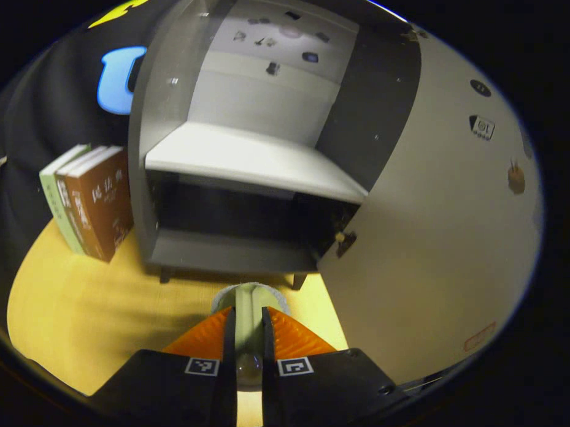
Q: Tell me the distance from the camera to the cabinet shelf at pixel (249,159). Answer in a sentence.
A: The depth of the cabinet shelf at pixel (249,159) is 288 millimetres.
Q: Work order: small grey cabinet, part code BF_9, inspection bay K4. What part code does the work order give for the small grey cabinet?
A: BF_9
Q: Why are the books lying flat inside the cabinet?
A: They aren't inside the cabinet; they stand upright on the surface to its left.
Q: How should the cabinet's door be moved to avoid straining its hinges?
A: Swing it gently by its free edge
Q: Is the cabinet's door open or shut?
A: The cabinet's door is open.
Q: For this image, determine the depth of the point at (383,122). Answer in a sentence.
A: The camera is separated from the point at (383,122) by 303 millimetres.
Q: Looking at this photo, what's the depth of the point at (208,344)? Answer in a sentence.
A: From the viewpoint of this photo, the point at (208,344) is 74 millimetres away.
